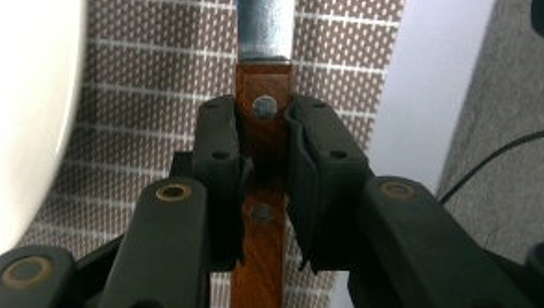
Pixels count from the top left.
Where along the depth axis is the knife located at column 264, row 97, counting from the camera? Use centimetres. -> 9.6 centimetres
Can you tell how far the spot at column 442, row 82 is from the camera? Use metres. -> 0.123 metres
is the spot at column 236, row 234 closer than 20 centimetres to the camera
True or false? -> true
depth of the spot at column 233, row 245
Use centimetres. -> 8.2 centimetres
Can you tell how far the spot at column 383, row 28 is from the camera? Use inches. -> 4.6 inches
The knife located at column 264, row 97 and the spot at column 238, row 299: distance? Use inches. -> 2.2 inches
